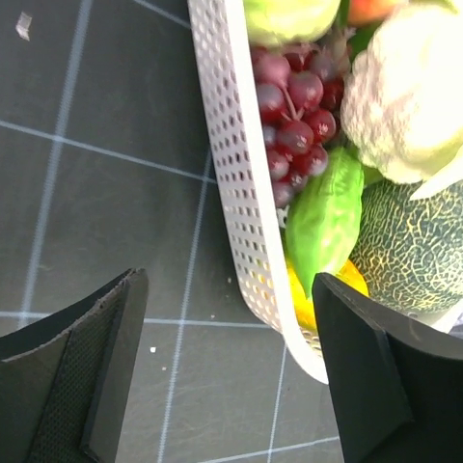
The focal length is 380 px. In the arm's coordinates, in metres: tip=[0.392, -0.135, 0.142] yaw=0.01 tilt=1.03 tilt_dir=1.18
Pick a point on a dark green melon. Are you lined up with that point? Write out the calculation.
Dark green melon: at (423, 253)
Where the gripper would land if it went straight down: (127, 265)
Error right in the picture ≈ 0.173 m
Error up in the picture ≈ 0.008 m
Picture right, in the arm's axes = (cos(yaw), sin(yaw)) = (cos(0.01), sin(0.01)) = (1.000, 0.010)
Picture up, in the arm's axes = (-sin(yaw), cos(yaw)) = (-0.010, 1.000)
Move = error right · picture right + error up · picture up = 0.173 · (1.000, 0.010) + 0.008 · (-0.010, 1.000) = (0.173, 0.010) m
Goal = tip + move = (0.392, -0.135) + (0.173, 0.010) = (0.565, -0.125) m
Length of the move = √(0.173² + 0.010²) = 0.173 m
Lined up (within 0.02 m)? 0.173 ≥ 0.02, so no
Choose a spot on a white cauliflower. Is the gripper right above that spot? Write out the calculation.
White cauliflower: at (415, 106)
Where the gripper would land if it went straight down: (127, 265)
Error right in the picture ≈ 0.118 m
Error up in the picture ≈ 0.092 m
Picture right, in the arm's axes = (cos(yaw), sin(yaw)) = (cos(0.01), sin(0.01)) = (1.000, 0.010)
Picture up, in the arm's axes = (-sin(yaw), cos(yaw)) = (-0.010, 1.000)
Move = error right · picture right + error up · picture up = 0.118 · (1.000, 0.010) + 0.092 · (-0.010, 1.000) = (0.117, 0.093) m
Goal = tip + move = (0.392, -0.135) + (0.117, 0.093) = (0.509, -0.042) m
Length of the move = √(0.117² + 0.093²) = 0.149 m
Lined up (within 0.02 m)? 0.149 ≥ 0.02, so no
